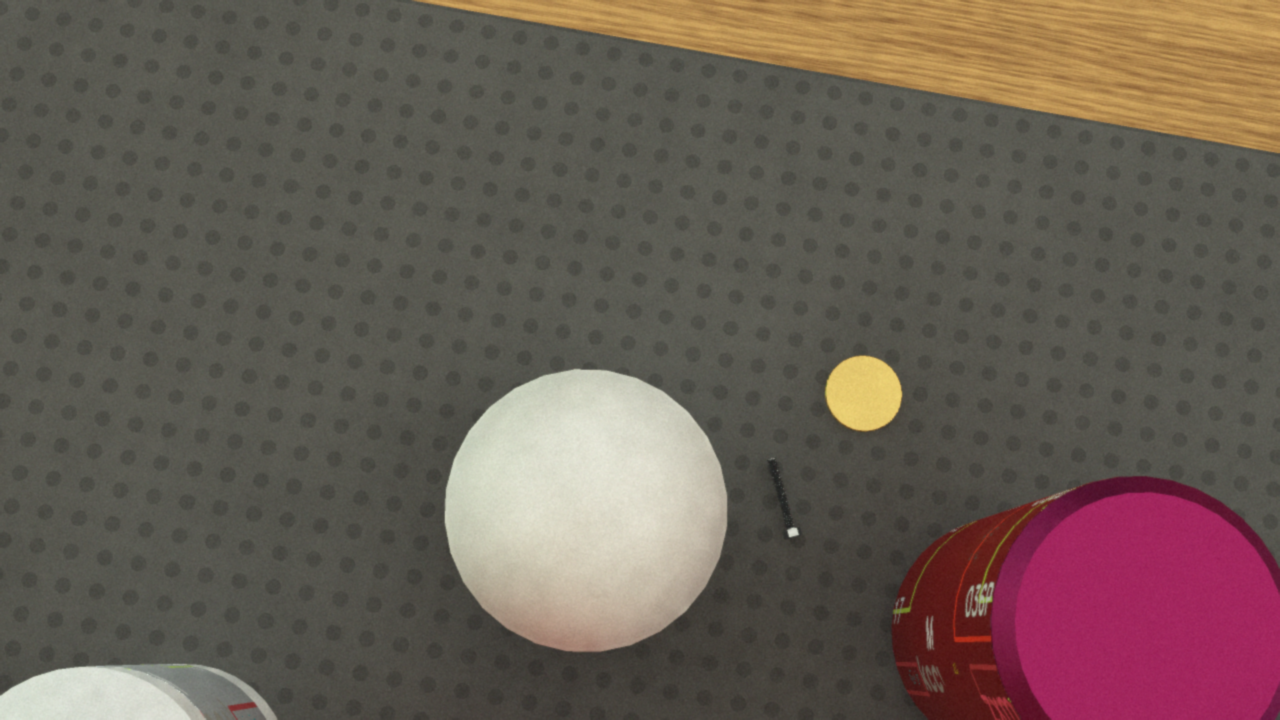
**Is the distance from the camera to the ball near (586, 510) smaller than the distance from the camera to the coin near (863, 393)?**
Yep.

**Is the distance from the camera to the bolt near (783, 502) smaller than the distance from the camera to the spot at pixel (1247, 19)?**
Yep.

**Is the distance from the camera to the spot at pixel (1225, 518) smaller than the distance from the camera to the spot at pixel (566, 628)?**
Yep.

